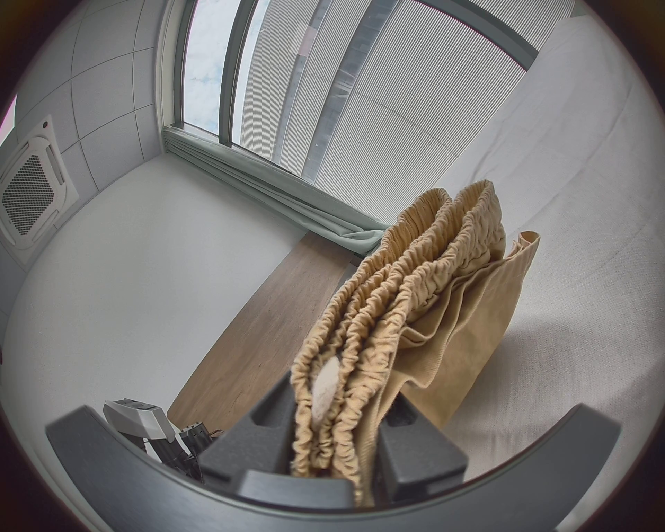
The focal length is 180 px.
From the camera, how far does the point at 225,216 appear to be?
1.22 m

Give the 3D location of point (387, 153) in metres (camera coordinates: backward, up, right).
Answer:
(-0.856, 0.616, 0.305)

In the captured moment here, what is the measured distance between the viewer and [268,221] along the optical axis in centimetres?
131.7

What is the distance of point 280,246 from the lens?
1234mm

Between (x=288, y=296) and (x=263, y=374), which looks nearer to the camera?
(x=263, y=374)

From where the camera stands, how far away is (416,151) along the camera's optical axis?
0.78 meters

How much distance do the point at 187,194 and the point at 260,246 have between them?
883 millimetres

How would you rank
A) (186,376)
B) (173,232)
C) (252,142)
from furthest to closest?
(252,142), (173,232), (186,376)

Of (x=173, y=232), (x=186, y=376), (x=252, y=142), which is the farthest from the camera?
(x=252, y=142)

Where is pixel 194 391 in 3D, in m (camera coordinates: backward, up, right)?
(-0.608, -0.587, -0.648)

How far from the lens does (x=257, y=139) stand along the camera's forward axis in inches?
44.85

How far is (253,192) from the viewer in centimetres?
126.4

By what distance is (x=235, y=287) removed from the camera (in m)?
0.98

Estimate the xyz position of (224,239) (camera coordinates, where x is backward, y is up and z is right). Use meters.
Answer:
(-1.123, 0.191, -0.744)

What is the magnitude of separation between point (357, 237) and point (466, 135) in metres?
0.85

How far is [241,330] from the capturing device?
2.762ft

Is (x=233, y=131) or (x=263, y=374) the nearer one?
(x=263, y=374)

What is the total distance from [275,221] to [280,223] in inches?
1.55

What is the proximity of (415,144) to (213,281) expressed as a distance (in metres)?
1.35

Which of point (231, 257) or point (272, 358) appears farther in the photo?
point (231, 257)

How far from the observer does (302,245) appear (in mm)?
1254

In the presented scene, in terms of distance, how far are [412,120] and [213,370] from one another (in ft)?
5.13

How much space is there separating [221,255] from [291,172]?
755 millimetres
